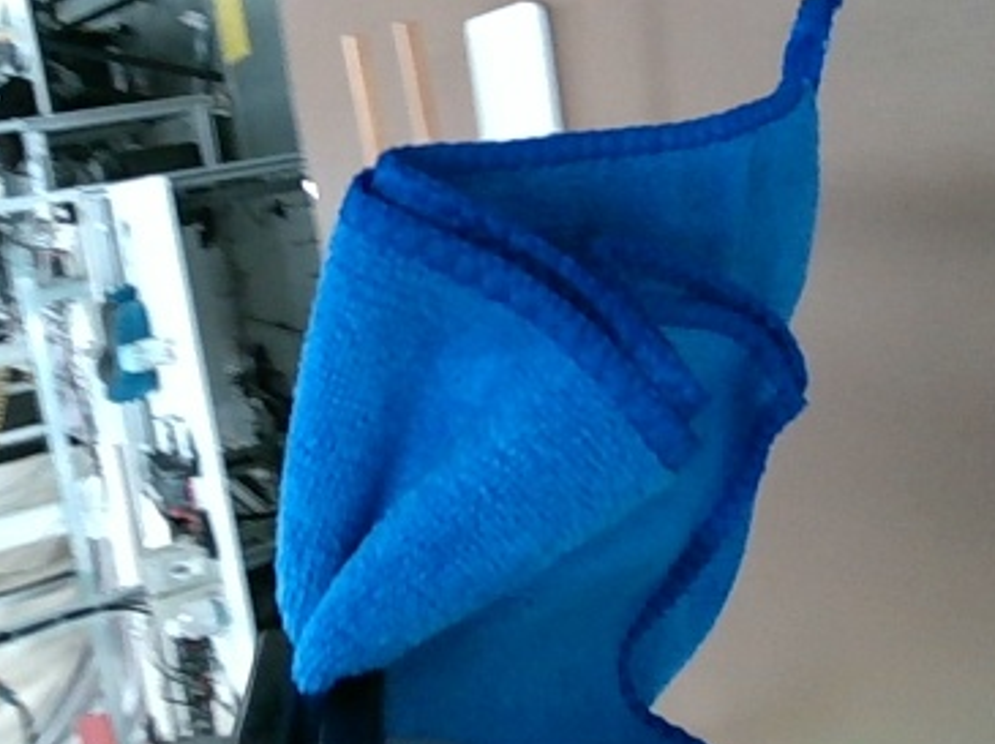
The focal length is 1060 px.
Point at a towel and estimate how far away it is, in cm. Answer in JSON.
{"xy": [552, 377], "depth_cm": 13.8}
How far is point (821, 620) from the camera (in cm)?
68.8
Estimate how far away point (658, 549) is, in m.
0.155
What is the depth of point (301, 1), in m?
1.320
